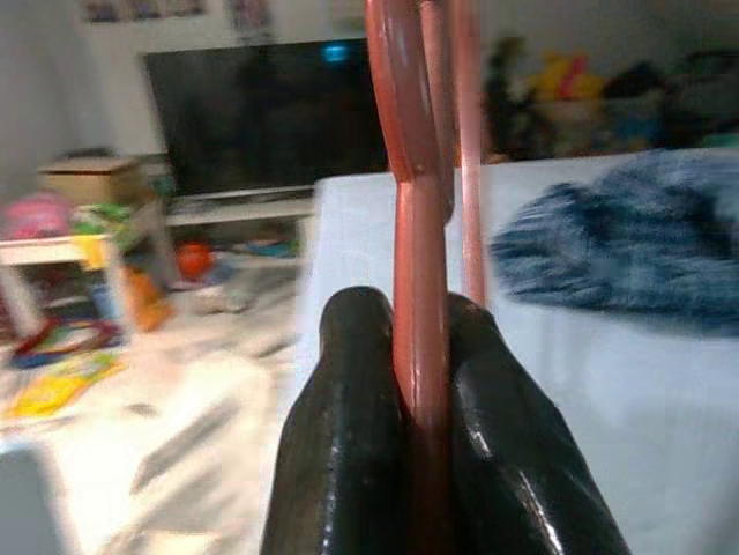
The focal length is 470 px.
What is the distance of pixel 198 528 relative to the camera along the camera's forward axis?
1014 millimetres

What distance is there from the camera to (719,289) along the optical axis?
310mm

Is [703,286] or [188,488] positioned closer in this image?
[703,286]

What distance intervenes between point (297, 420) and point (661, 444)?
0.768 feet

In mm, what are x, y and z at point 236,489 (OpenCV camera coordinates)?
(-317, 494, 1083)

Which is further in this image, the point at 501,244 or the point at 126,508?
the point at 126,508

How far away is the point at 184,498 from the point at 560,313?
1061 millimetres

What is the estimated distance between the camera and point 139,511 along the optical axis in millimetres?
1074

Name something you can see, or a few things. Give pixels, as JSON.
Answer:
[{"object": "hanger", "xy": [422, 232]}]

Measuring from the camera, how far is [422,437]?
0.06 m

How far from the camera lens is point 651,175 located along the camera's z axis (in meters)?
0.37

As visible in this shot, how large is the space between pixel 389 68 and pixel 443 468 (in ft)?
0.21

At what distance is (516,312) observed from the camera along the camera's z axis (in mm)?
357

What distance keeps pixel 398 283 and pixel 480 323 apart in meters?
0.01

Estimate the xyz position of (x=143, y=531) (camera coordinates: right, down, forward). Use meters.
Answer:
(-0.503, 0.559, 1.025)

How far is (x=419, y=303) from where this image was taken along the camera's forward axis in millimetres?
72

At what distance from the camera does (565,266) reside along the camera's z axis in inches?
13.91

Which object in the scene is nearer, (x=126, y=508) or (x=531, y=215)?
(x=531, y=215)
